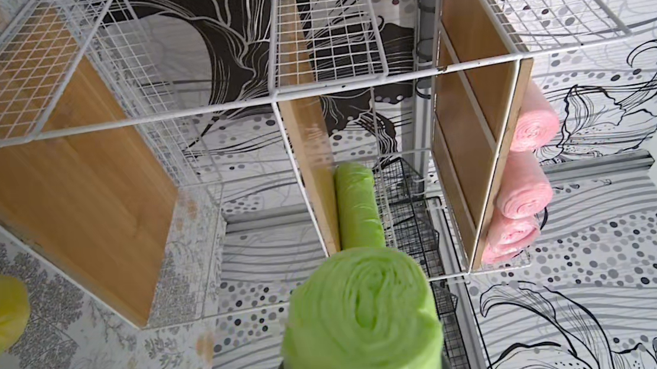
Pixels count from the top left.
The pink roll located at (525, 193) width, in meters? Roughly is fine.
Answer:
0.05 m
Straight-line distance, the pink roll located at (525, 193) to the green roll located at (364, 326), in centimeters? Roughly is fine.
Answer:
33 cm
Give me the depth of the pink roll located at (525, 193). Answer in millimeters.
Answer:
364 mm
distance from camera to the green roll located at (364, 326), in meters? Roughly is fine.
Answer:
0.07 m
